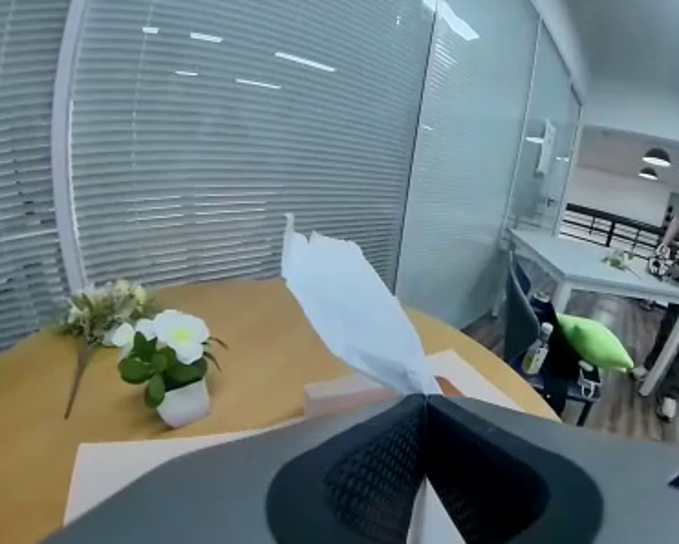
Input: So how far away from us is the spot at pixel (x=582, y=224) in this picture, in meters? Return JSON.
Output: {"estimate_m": 3.00}
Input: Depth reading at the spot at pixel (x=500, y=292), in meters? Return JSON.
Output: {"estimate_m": 2.13}
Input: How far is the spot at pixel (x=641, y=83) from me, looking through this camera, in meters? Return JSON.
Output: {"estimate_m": 1.70}
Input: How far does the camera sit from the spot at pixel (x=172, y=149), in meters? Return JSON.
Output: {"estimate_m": 0.65}
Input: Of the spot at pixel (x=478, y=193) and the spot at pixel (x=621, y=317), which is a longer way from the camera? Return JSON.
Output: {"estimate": "spot at pixel (x=621, y=317)"}
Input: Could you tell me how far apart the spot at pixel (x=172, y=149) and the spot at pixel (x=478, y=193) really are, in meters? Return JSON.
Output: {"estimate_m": 1.48}
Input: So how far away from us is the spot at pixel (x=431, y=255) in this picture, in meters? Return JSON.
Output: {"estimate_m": 1.37}
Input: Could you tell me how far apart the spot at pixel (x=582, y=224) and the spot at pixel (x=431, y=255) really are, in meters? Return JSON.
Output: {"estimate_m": 3.53}
